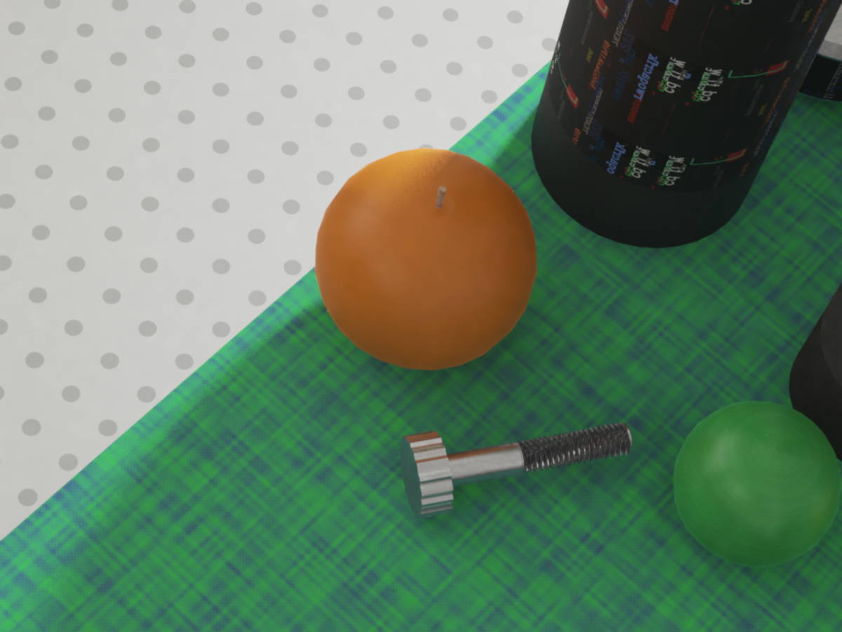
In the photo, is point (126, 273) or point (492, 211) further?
point (126, 273)

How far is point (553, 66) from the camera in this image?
0.718 meters

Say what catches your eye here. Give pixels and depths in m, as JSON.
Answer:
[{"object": "ball", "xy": [757, 484], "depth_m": 0.642}]

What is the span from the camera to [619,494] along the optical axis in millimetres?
694

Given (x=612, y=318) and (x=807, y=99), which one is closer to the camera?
(x=612, y=318)

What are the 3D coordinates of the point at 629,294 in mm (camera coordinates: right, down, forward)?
(78, -8, 734)

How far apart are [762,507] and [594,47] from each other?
16.5 centimetres

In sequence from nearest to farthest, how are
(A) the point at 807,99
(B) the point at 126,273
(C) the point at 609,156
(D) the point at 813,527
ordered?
(D) the point at 813,527, (C) the point at 609,156, (A) the point at 807,99, (B) the point at 126,273

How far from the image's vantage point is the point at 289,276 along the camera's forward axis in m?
1.805

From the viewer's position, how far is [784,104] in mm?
685

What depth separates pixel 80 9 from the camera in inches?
75.64

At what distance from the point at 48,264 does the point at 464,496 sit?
115.6 cm

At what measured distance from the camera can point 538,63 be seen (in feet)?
6.415

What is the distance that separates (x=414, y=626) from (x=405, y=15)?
1.365 metres

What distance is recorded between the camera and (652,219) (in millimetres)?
727

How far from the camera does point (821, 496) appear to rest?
0.648 m

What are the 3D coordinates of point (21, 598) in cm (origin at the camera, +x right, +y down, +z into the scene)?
(-13.2, 9.4, 65.0)

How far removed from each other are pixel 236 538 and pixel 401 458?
0.209 ft
